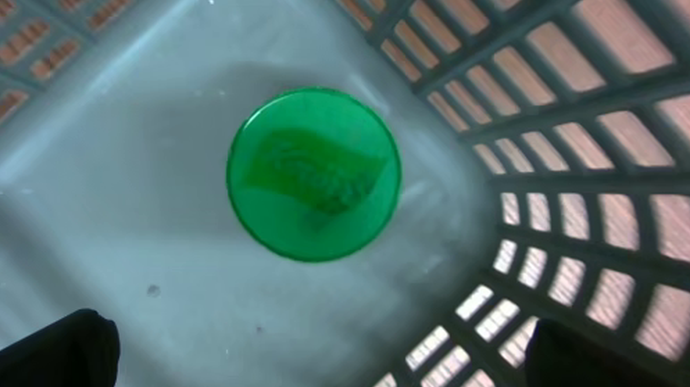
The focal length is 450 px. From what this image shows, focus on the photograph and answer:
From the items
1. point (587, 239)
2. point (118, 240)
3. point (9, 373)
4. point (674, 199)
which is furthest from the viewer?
point (118, 240)

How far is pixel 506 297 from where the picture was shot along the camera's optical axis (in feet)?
0.720

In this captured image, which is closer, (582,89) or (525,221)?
(582,89)

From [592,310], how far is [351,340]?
0.126m

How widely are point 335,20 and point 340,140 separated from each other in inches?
4.10

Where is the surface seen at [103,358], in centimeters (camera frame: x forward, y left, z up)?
(9.5, 5.2, -3.6)

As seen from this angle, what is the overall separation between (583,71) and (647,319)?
84 mm

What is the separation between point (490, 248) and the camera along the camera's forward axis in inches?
9.80

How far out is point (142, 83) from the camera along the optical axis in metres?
0.236

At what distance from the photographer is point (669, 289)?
0.497 feet

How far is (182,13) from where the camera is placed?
0.235 meters

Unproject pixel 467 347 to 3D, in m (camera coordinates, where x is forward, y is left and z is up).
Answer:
(0.214, -0.056, -0.071)

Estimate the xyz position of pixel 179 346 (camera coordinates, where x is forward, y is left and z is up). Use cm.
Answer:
(24.7, 9.2, -8.5)

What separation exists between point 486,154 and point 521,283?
0.066 m

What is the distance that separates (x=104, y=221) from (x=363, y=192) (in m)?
0.156

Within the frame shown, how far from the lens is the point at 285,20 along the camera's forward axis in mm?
241

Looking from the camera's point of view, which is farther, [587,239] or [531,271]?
[531,271]

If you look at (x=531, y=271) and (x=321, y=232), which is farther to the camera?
(x=531, y=271)

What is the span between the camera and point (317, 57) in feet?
0.803

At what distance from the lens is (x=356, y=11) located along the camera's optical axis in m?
0.224

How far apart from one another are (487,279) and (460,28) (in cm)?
13.2

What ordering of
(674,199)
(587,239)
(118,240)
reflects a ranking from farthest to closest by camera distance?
(118,240) > (587,239) > (674,199)

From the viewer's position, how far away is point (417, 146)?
0.834ft
